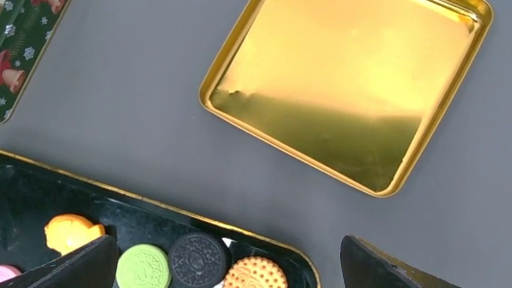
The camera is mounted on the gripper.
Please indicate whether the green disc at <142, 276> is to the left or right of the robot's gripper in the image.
left
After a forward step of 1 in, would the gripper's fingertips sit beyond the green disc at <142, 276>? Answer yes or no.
no
